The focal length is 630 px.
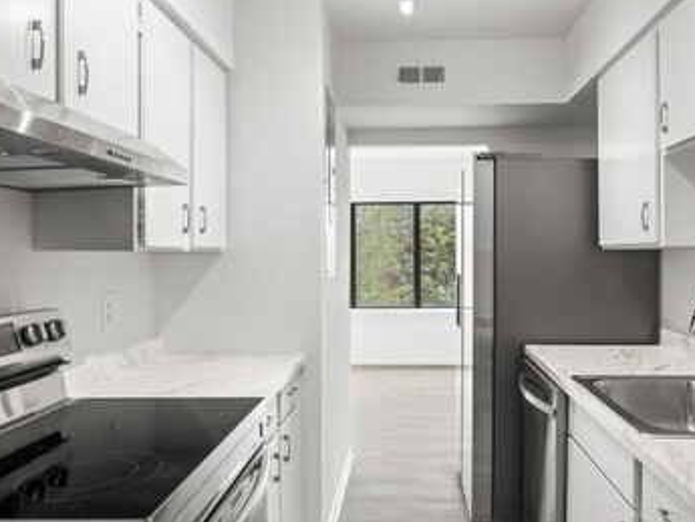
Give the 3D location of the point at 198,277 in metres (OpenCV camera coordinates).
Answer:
(-0.65, 0.07, 2.85)

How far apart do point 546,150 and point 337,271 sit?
5.49 feet

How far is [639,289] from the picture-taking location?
288 centimetres

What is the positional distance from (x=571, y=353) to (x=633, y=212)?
2.22ft

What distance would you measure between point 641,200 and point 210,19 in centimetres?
184

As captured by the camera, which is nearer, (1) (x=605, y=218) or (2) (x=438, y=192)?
(1) (x=605, y=218)

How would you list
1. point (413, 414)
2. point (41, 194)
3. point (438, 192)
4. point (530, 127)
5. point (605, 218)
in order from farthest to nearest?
1. point (438, 192)
2. point (413, 414)
3. point (530, 127)
4. point (605, 218)
5. point (41, 194)

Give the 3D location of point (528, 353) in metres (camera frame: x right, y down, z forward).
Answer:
(0.83, 0.42, 2.81)

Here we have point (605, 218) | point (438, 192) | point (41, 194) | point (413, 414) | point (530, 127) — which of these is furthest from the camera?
point (438, 192)

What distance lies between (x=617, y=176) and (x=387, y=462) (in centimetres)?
236

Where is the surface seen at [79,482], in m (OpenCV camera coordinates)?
(-0.51, 0.43, 1.27)

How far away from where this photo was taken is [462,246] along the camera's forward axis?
11.6 feet

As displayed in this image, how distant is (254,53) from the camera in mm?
2849

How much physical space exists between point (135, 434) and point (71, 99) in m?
0.83

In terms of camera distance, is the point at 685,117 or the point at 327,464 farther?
the point at 327,464

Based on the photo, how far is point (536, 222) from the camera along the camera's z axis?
2938mm

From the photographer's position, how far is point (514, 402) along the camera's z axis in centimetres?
298

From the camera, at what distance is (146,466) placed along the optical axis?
1.37 m

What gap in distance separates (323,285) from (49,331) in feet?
4.08

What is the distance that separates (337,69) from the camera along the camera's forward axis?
352 cm

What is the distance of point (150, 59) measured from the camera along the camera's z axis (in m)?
2.06

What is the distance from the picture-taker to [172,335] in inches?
113

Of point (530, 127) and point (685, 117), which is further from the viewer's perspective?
point (530, 127)
